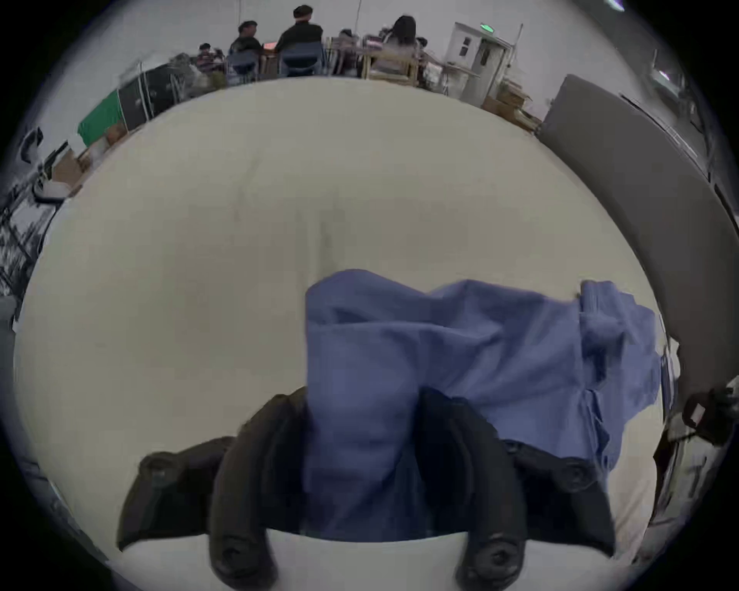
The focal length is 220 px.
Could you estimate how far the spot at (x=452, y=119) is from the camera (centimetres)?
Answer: 39.8
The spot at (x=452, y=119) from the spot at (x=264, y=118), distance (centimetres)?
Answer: 42.7
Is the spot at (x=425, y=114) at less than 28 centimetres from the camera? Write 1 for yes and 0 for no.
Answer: 0
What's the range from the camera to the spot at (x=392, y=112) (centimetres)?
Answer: 32.9
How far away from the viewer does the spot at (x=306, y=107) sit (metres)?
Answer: 0.290
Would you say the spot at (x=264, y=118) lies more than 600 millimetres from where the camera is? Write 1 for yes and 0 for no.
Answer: 0
